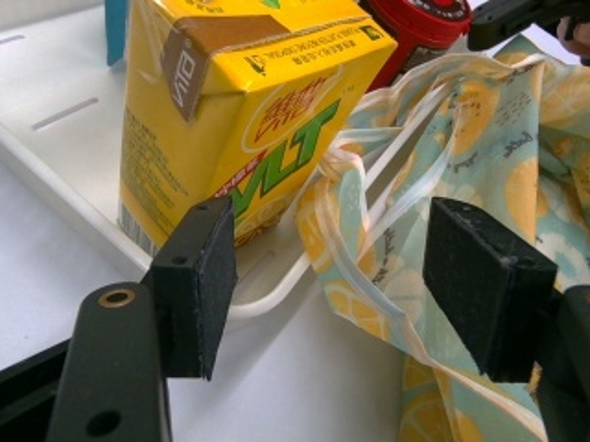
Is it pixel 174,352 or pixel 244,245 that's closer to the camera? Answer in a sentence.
It looks like pixel 174,352 is nearer.

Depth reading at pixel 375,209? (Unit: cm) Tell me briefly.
Somewhere near 17.8 cm.

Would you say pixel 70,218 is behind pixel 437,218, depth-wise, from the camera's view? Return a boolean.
True

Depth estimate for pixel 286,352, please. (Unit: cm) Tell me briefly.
Approximately 17.4 cm.

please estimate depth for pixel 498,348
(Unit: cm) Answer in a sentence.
I'd say 7.5 cm.

